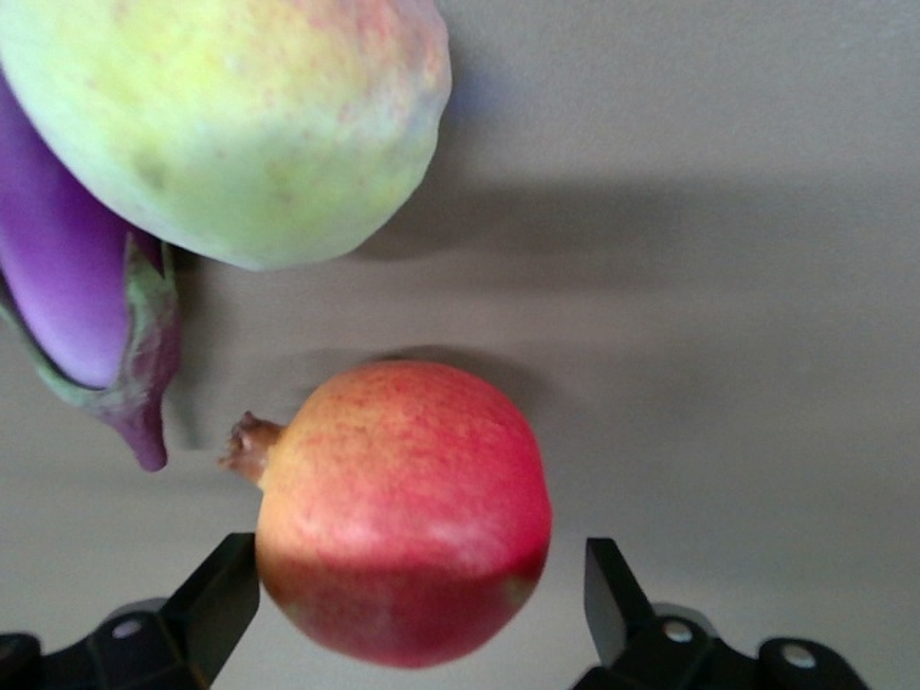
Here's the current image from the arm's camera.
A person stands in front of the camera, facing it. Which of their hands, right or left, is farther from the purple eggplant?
left

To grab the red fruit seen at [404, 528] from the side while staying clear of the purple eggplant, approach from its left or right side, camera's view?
right

